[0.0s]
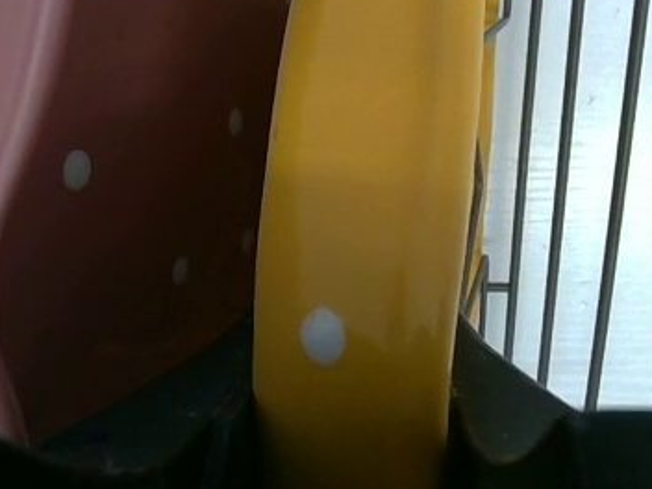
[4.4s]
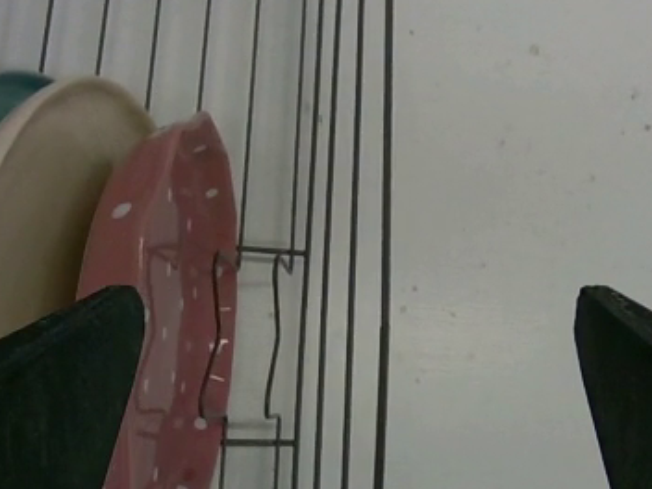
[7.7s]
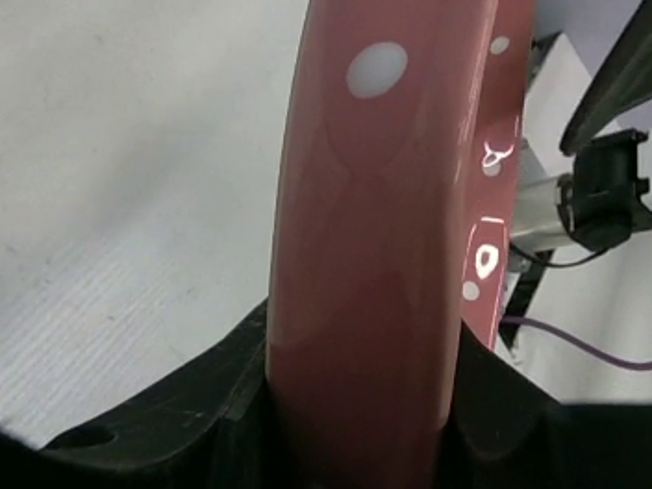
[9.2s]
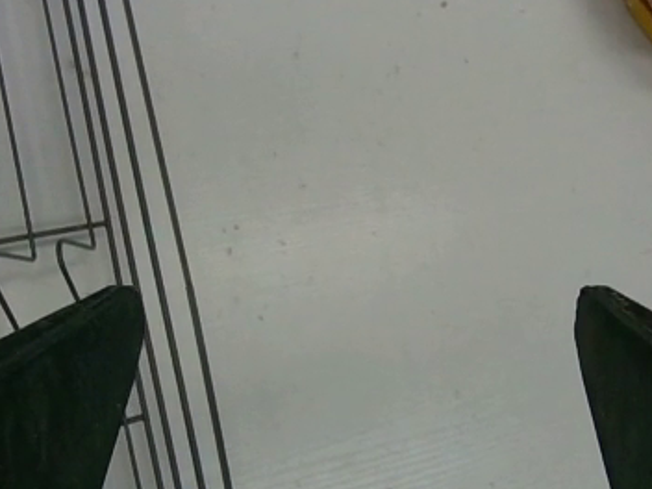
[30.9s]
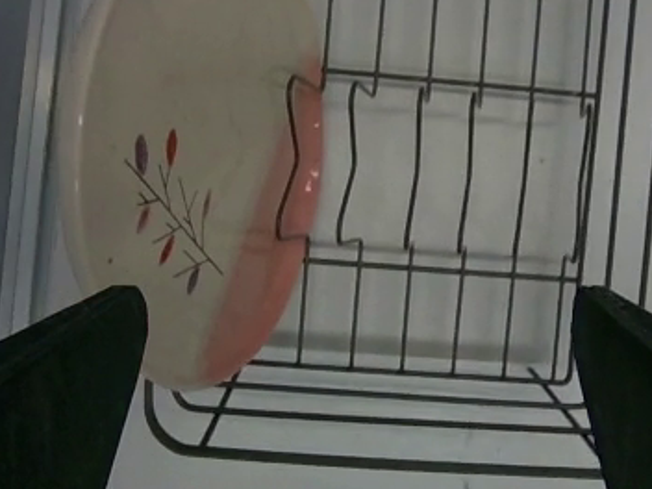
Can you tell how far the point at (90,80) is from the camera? I'd say 0.228m.
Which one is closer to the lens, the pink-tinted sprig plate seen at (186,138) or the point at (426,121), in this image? The pink-tinted sprig plate seen at (186,138) is closer.
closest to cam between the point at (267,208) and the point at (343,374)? the point at (267,208)
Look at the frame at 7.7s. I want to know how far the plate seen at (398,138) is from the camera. 0.077m or so.
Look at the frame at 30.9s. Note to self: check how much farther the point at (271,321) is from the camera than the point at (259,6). by 0.056m
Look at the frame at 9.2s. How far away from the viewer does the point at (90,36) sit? 0.441m from the camera.
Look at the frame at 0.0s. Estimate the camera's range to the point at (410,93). It's 0.085m away.
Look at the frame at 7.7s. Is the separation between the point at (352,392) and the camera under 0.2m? yes
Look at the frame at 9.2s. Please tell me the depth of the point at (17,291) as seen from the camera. 0.410m, roughly.
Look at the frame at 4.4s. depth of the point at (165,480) 0.333m, roughly.
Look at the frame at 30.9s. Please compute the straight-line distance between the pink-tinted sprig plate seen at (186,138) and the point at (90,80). Around 0.061m.
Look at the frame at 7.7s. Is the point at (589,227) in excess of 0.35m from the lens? yes
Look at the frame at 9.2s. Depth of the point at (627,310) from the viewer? Close to 0.120m.
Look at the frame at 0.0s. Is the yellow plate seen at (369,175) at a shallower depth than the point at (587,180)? yes
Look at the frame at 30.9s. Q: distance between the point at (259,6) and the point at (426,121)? roughly 0.140m
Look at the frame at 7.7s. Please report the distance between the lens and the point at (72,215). Around 0.425m.
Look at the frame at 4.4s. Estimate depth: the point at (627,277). It's roughly 0.503m from the lens.
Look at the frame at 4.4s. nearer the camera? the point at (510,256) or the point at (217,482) It looks like the point at (217,482) is nearer.
